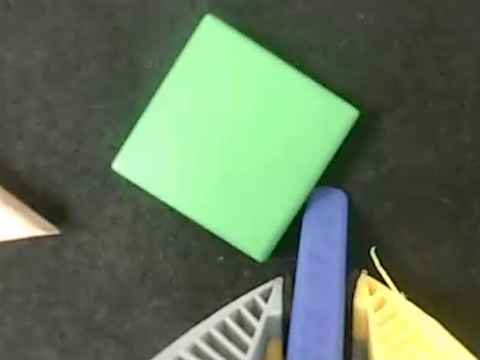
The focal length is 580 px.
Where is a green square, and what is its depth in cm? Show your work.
Location: (238, 134)
Edge pixels: (158, 90), (313, 187)
Apparent span = sqrt((313 - 158)^2 + (187 - 90)^2) = 183 px
Physical span ≈ 3.3 cm
Distance = focal length * physical span / apparent span = 580 * 3.3 / 183 = 10.5 cm
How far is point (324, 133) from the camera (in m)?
0.106
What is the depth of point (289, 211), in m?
0.107
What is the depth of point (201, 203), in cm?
10.6
